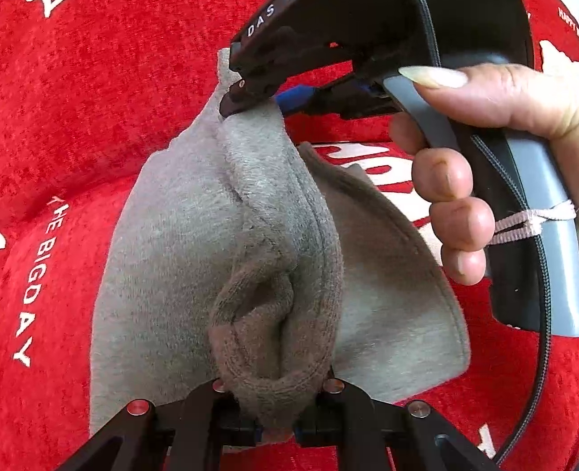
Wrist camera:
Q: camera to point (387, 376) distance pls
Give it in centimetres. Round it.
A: 15 cm.
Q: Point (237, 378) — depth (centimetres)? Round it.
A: 7 cm.
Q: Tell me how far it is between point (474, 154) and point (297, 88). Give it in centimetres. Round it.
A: 13 cm.
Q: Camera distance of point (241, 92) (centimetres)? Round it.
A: 15 cm.
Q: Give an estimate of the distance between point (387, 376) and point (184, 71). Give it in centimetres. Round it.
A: 33 cm.
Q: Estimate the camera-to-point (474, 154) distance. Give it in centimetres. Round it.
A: 8 cm.
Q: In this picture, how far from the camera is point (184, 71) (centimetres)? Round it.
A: 25 cm.
